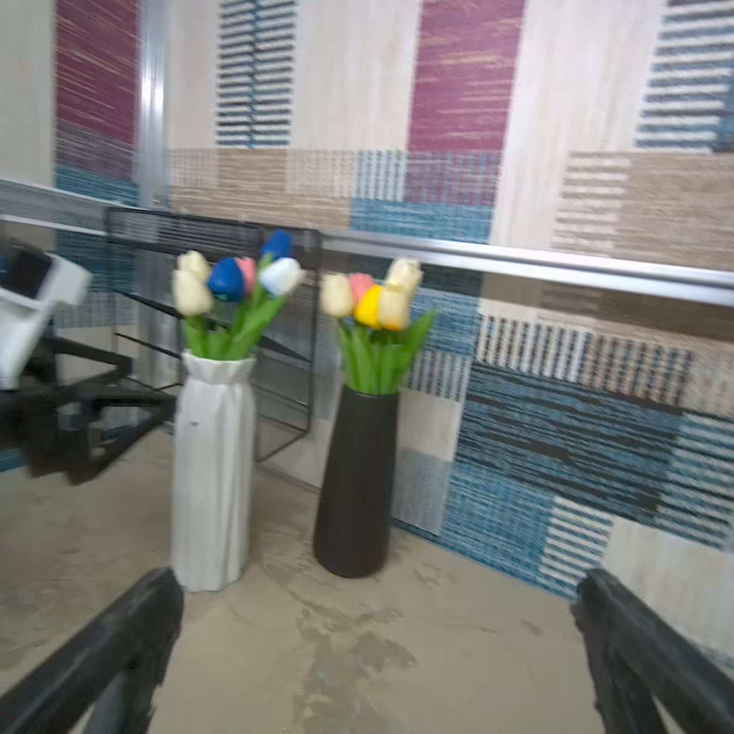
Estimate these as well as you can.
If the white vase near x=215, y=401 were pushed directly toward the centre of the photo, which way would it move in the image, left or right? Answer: right
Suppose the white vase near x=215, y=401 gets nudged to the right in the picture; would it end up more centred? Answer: yes
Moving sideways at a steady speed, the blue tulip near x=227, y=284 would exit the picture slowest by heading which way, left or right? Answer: right
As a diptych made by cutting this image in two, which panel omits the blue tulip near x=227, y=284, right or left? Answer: right
